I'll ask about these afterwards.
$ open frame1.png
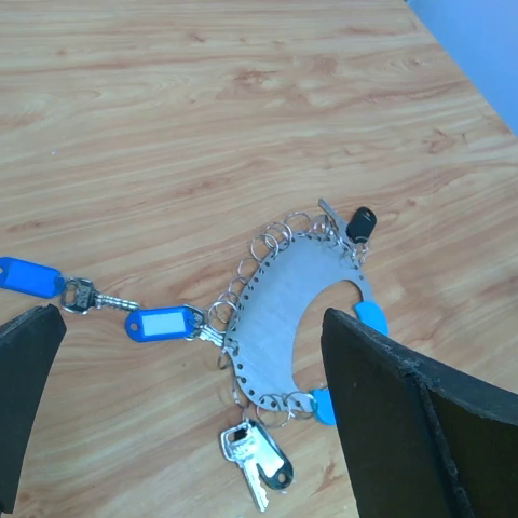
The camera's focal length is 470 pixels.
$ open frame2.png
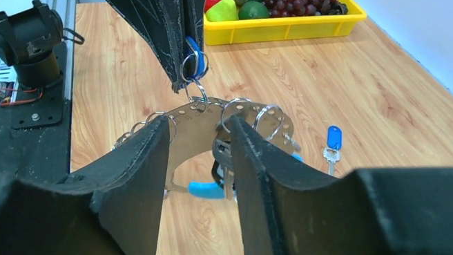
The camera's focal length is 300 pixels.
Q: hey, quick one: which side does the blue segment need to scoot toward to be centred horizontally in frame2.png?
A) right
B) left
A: B
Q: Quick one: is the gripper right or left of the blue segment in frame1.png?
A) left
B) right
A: B
